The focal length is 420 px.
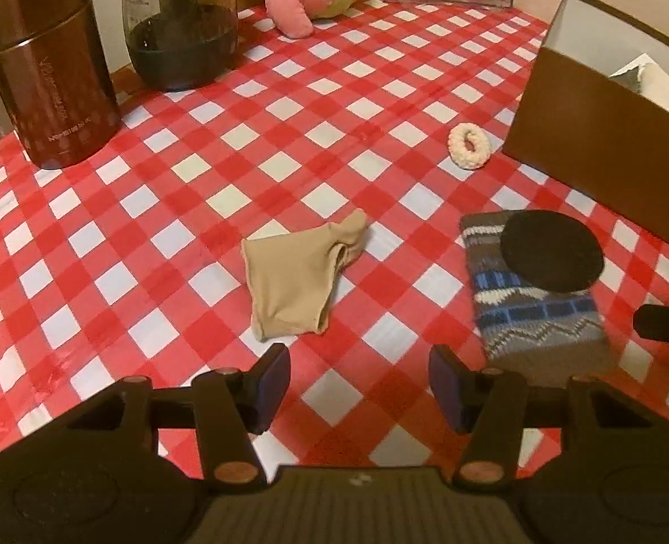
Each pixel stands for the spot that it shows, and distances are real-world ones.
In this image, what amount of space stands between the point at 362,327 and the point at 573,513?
0.732 ft

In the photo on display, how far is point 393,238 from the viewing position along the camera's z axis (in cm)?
30.9

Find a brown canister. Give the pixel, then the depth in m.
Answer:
[46,55], 0.253 m

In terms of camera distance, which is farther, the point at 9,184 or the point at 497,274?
the point at 9,184

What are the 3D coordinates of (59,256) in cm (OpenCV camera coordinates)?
(-22.2, -1.0, 28.6)

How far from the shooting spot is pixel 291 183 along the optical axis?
0.334 meters

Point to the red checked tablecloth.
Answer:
[155,207]

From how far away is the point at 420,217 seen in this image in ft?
1.045

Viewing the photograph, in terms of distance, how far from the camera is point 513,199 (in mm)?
330

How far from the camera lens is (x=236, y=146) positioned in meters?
0.355

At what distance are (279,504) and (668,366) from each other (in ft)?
1.096

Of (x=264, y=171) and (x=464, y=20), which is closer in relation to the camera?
(x=264, y=171)

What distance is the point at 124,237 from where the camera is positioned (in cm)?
29.9

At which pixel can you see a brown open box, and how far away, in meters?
(652,158), 0.264 meters

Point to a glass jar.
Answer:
[178, 10]

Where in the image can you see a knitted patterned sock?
[535, 310]

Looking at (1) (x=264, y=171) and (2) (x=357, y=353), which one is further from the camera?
(1) (x=264, y=171)

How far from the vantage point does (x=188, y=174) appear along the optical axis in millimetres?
336

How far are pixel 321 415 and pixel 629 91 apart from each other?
0.318 meters

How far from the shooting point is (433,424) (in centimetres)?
23.5

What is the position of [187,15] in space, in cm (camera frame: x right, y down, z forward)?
(-15.0, -24.9, 34.0)

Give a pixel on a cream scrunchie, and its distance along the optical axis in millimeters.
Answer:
(468, 147), 360 millimeters

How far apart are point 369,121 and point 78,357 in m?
0.315
